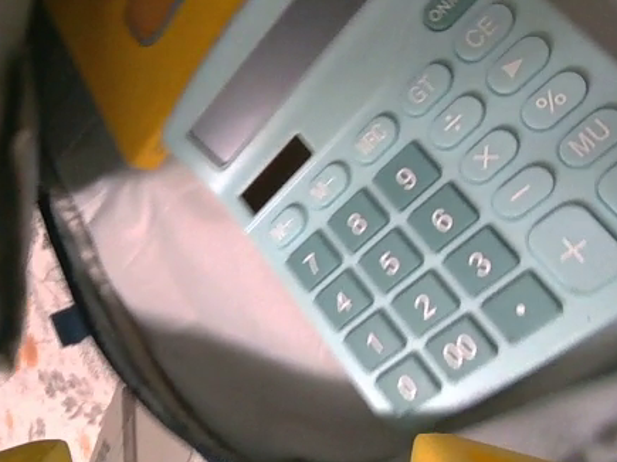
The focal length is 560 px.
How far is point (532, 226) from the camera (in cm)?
15.8
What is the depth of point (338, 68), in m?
0.185
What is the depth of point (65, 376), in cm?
43.2
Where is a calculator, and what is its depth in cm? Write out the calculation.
Location: (456, 182)
Opposite edges: (316, 327), (581, 31)
Apparent size = √((581 - 316)² + (327 - 31)²) = 397 px
True size ≈ 11.8 cm
Distance = focal length · true size / apparent size = 560 · 11.8 / 397 = 16.6 cm
